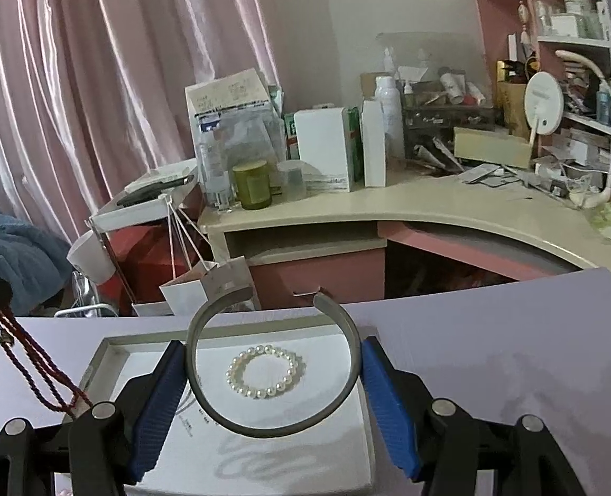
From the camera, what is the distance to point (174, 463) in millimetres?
221

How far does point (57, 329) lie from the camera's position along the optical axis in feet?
1.320

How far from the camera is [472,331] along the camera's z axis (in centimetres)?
31.3

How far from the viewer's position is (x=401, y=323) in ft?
1.130

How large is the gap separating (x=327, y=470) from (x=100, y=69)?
1.157 metres

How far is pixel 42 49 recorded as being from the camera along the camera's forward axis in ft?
2.099

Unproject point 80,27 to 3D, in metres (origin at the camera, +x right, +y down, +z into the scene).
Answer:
(-0.691, -0.729, 0.674)

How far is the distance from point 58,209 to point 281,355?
110.9cm

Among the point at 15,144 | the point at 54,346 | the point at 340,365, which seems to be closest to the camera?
the point at 340,365

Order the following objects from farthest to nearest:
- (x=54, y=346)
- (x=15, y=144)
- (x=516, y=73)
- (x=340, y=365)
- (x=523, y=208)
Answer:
1. (x=15, y=144)
2. (x=516, y=73)
3. (x=523, y=208)
4. (x=54, y=346)
5. (x=340, y=365)

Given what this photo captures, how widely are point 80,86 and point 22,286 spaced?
668mm

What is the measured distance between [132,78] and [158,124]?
0.170 meters

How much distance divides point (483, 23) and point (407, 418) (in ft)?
3.977

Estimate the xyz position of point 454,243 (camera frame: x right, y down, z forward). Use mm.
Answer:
(294, -11, 594)

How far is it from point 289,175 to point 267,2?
51.0cm

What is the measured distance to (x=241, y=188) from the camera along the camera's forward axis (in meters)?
0.683

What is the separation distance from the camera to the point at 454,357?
28.9cm

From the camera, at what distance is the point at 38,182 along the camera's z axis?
877 mm

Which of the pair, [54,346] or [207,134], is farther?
[207,134]

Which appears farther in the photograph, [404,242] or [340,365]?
[404,242]

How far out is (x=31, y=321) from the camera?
0.426m

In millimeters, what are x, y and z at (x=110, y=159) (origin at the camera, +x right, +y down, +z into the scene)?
(-621, -297, 892)

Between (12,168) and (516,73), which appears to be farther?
(12,168)
